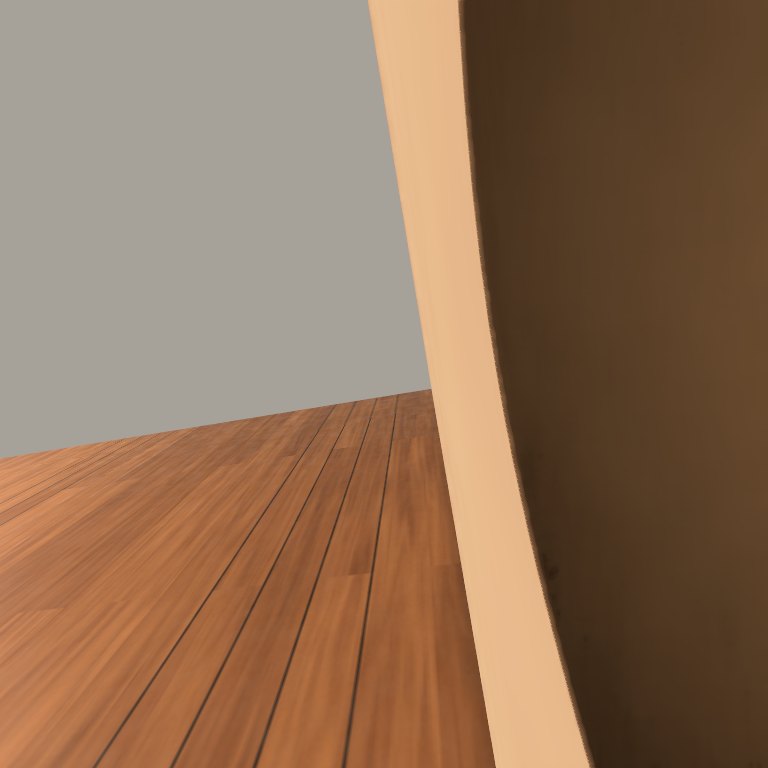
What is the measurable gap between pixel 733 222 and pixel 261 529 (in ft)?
4.158

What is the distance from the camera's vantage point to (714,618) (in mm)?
175

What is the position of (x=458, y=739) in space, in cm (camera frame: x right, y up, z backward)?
(10.2, -48.5, -55.6)

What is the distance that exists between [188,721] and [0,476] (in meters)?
2.509

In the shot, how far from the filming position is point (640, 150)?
172 millimetres

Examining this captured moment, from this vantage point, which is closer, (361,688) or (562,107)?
(562,107)

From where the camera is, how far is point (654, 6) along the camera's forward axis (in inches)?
5.89

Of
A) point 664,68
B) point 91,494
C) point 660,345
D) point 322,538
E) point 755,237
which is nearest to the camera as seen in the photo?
point 755,237

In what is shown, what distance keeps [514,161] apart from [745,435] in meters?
0.301

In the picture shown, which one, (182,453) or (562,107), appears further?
(182,453)

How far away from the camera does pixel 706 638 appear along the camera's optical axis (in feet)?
0.601

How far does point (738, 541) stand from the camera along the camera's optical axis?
15.2cm

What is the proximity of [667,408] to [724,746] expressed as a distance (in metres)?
0.154

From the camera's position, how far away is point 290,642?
30.42 inches

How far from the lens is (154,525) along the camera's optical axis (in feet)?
4.458

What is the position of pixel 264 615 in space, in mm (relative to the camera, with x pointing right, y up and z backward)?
(-251, -485, -855)

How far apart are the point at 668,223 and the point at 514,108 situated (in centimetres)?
23.2

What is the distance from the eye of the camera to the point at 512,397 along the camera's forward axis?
535mm

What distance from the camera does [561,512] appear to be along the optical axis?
0.389m

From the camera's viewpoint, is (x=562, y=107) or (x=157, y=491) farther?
(x=157, y=491)

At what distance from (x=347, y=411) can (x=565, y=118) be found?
2.111 metres

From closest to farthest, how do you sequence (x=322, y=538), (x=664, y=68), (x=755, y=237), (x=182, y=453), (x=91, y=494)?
(x=755, y=237), (x=664, y=68), (x=322, y=538), (x=91, y=494), (x=182, y=453)

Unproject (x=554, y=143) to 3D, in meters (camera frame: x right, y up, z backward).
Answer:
(0.109, 0.154, -0.261)
